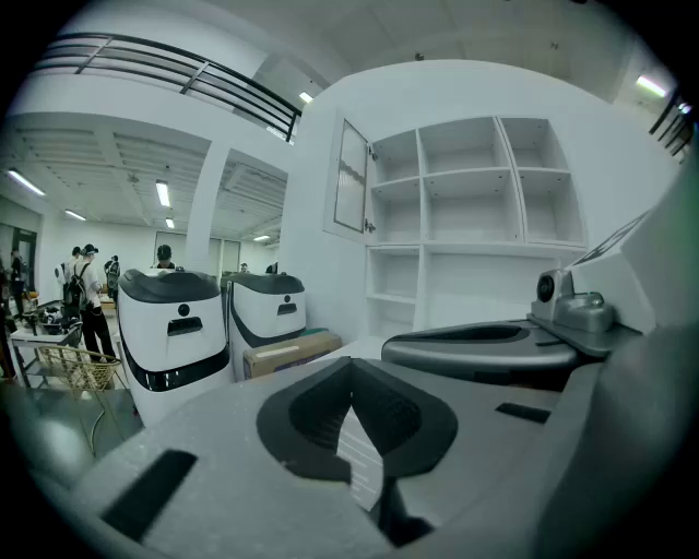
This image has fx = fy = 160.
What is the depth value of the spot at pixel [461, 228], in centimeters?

approx. 76.5 cm

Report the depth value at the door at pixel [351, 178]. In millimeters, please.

approx. 692 mm

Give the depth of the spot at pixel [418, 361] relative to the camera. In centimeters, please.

approx. 7.0 cm

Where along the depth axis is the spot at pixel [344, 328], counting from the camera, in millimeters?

approx. 1184 mm

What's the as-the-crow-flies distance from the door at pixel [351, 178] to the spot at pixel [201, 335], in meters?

approx. 1.012 m

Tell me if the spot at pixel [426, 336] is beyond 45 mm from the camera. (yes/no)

yes

